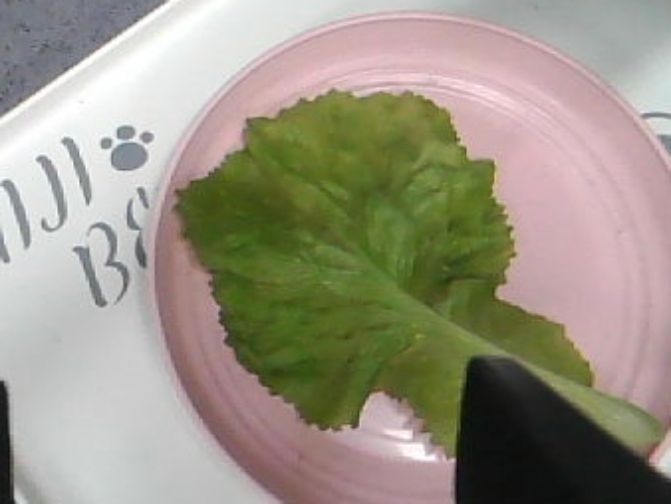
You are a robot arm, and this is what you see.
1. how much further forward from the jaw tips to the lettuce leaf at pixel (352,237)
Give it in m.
0.227m.
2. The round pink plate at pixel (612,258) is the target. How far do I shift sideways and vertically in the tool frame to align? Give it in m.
Right by 0.150m and down by 0.092m.
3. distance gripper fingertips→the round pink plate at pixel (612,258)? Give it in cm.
29.4cm.
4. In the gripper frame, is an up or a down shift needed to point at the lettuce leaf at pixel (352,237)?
Down.
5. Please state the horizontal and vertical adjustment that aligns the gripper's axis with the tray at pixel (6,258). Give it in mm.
Left by 83mm and down by 94mm.
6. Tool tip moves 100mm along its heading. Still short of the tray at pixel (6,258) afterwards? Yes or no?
Yes.
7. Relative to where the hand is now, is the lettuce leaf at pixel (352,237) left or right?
Right.
